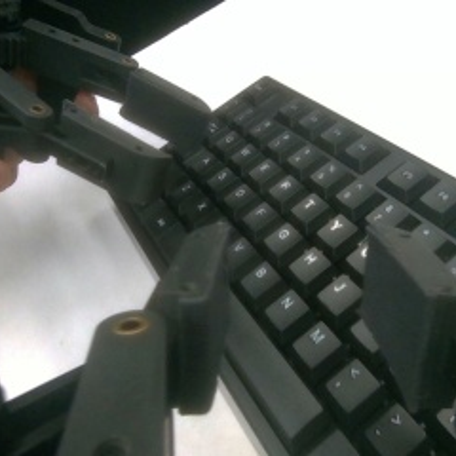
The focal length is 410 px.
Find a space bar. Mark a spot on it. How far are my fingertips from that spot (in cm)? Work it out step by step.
Where the fingertips would meet: at (294, 252), depth ~ 11.2 cm
Space bar: at (287, 403), depth ~ 14.0 cm
Ahead = object depth - fingertip depth = 14.0 - 11.2 = 2.8 cm
Right of the fingertips ~ 0.0 cm
Down from the fingertips ~ 5.3 cm
Straight-line distance = sqrt(ahead**2 + right**2 + down**2) = sqrt(2.8**2 + 0.0**2 + 5.3**2) = 6.0 cm
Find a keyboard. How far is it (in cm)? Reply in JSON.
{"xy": [293, 175], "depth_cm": 21.0}
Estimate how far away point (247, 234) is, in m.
0.195
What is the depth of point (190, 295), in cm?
7.3
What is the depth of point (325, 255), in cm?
17.6
